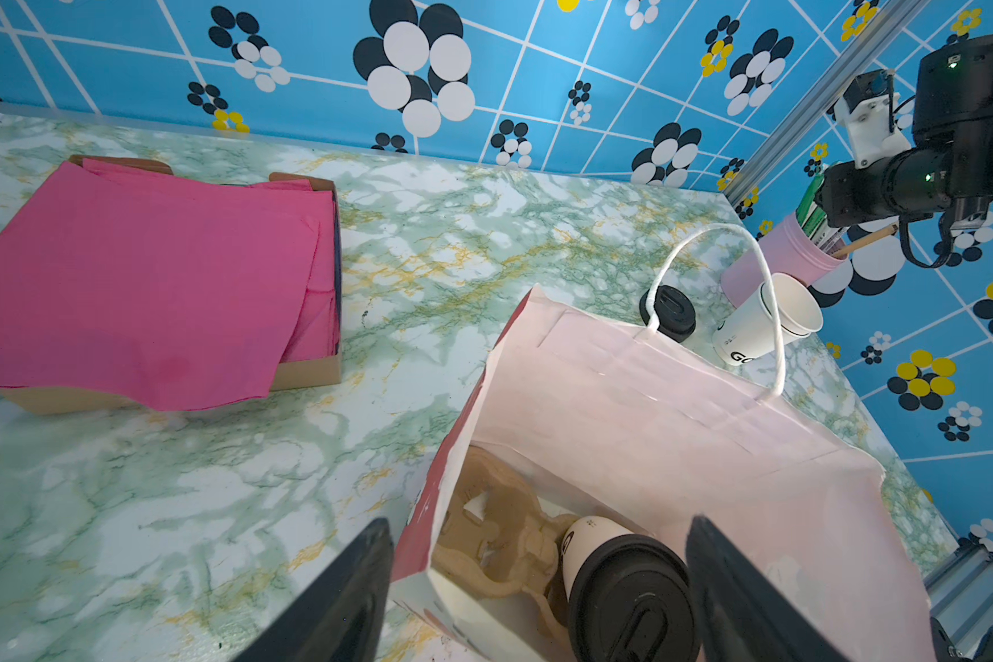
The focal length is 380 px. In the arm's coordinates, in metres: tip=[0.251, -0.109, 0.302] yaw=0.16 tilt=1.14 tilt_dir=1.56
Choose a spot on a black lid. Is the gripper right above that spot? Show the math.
Black lid: pixel (630, 610)
Spot straight below the gripper: (407, 596)
Error right in the image ≈ 0.123 m
Error up in the image ≈ -0.011 m
Image right, in the arm's axes = (cos(yaw), sin(yaw)) = (cos(0.16), sin(0.16)) = (0.987, 0.159)
Image up, in the arm's axes = (-sin(yaw), cos(yaw)) = (-0.159, 0.987)
Move = error right * image right + error up * image up = 0.123 * (0.987, 0.159) + (-0.011) * (-0.159, 0.987) = (0.123, 0.009) m
New position = tip + move = (0.251, -0.109) + (0.123, 0.009) = (0.374, -0.100) m
Length of the move = sqrt(0.123^2 + 0.009^2) = 0.123 m
Lined up (within 0.02 m)? 0.123 >= 0.02, so no
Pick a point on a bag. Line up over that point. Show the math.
Bag: pixel (645, 439)
Spot straight below the gripper: (407, 596)
Error right in the image ≈ 0.125 m
Error up in the image ≈ 0.077 m
Image right, in the arm's axes = (cos(yaw), sin(yaw)) = (cos(0.16), sin(0.16)) = (0.987, 0.159)
Image up, in the arm's axes = (-sin(yaw), cos(yaw)) = (-0.159, 0.987)
Move = error right * image right + error up * image up = 0.125 * (0.987, 0.159) + 0.077 * (-0.159, 0.987) = (0.111, 0.096) m
New position = tip + move = (0.251, -0.109) + (0.111, 0.096) = (0.362, -0.013) m
Length of the move = sqrt(0.111^2 + 0.096^2) = 0.147 m
Already lined up (within 0.02 m)? 0.147 >= 0.02, so no
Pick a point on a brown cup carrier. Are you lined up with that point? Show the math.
Brown cup carrier: pixel (497, 553)
Spot straight below the gripper: (407, 596)
Error right in the image ≈ 0.066 m
Error up in the image ≈ 0.028 m
Image right, in the arm's axes = (cos(yaw), sin(yaw)) = (cos(0.16), sin(0.16)) = (0.987, 0.159)
Image up, in the arm's axes = (-sin(yaw), cos(yaw)) = (-0.159, 0.987)
Move = error right * image right + error up * image up = 0.066 * (0.987, 0.159) + 0.028 * (-0.159, 0.987) = (0.061, 0.038) m
New position = tip + move = (0.251, -0.109) + (0.061, 0.038) = (0.312, -0.071) m
Length of the move = sqrt(0.061^2 + 0.038^2) = 0.072 m
Lined up (within 0.02 m)? 0.072 >= 0.02, so no
